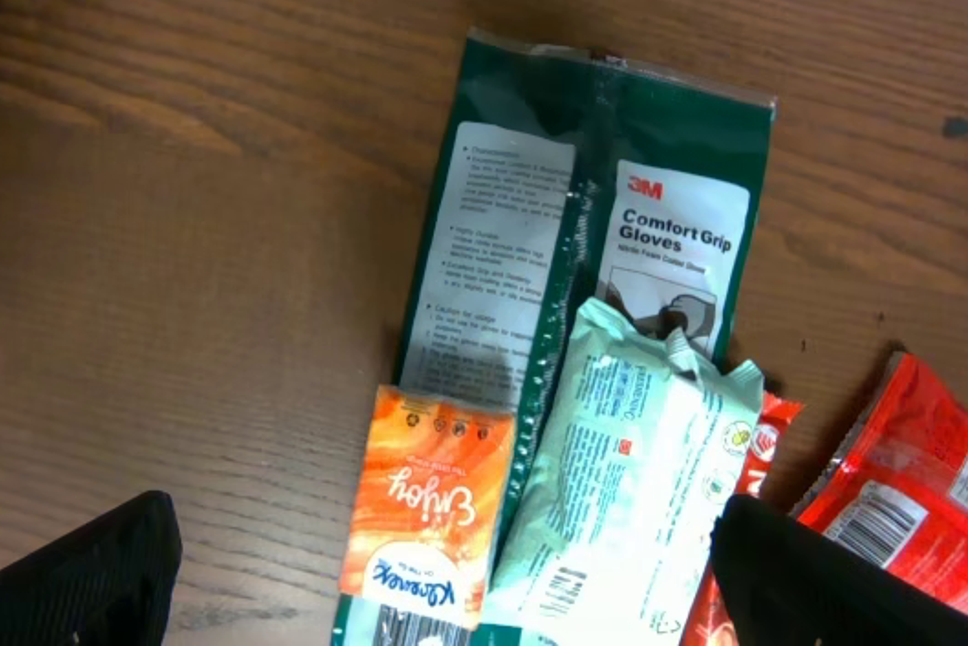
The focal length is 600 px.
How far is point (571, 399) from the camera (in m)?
0.216
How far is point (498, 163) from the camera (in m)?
0.246
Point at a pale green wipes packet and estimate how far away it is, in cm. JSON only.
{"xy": [650, 423], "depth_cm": 21.1}
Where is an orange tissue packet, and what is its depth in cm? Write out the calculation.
Position in the image: (430, 489)
Opposite edges: (407, 610), (450, 400)
Size in the image = sqrt((450 - 407)^2 + (610 - 400)^2) = 214 px
True size: about 7.2 cm
Distance = focal length * true size / size in the image = 600 * 7.2 / 214 = 20.2 cm
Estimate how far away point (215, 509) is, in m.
0.239
